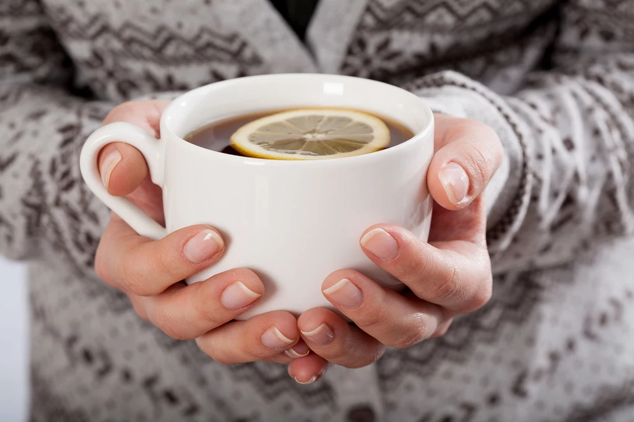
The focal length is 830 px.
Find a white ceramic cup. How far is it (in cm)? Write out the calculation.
Pixel: (280, 192)
Edges: (82, 172), (427, 190)
Apparent size = sqrt((427 - 82)**2 + (190 - 172)**2) = 345 px
Real size ~ 12.7 cm
Distance from the camera = focal length * real size / apparent size = 830 * 12.7 / 345 = 30.6 cm
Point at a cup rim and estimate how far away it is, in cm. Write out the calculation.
Pixel: (299, 162)
Edges: (160, 120), (432, 128)
Apparent size = sqrt((432 - 160)**2 + (128 - 120)**2) = 272 px
Real size ~ 9.7 cm
Distance from the camera = focal length * real size / apparent size = 830 * 9.7 / 272 = 29.6 cm
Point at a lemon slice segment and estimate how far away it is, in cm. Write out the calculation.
Pixel: (312, 135)
Edges: (231, 138), (389, 131)
Apparent size = sqrt((389 - 231)**2 + (138 - 131)**2) = 158 px
Real size ~ 6.6 cm
Distance from the camera = focal length * real size / apparent size = 830 * 6.6 / 158 = 34.7 cm
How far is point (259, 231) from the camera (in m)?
0.300
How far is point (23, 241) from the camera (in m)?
0.494
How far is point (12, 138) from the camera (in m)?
0.495
